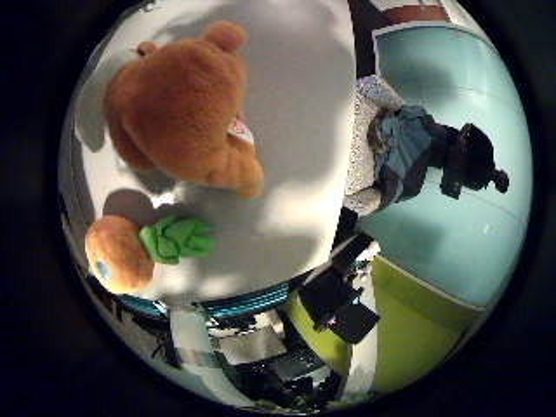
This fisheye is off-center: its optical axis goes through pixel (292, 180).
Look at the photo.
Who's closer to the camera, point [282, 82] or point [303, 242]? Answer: point [282, 82]
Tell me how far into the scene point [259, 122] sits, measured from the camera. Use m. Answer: 0.134
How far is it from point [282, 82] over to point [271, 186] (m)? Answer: 0.127
